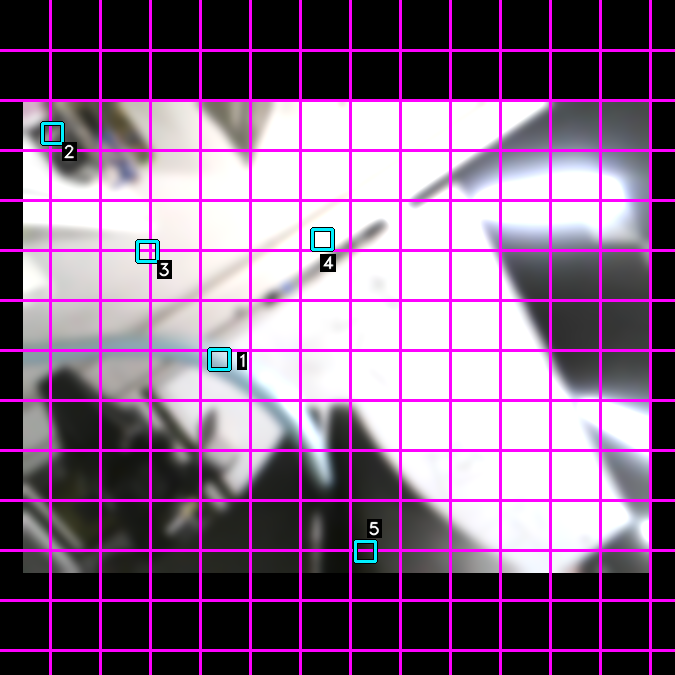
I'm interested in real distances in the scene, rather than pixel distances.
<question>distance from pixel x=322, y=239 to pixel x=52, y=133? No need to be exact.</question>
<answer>~93 centimetres.</answer>
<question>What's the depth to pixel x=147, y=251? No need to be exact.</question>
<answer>~135 centimetres.</answer>
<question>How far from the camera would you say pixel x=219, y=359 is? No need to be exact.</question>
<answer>~9 centimetres.</answer>
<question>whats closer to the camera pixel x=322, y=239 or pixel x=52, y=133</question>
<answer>Pixel x=52, y=133.</answer>
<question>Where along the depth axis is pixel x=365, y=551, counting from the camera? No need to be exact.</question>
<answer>~6 centimetres.</answer>
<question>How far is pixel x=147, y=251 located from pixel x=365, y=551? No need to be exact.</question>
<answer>~140 centimetres.</answer>
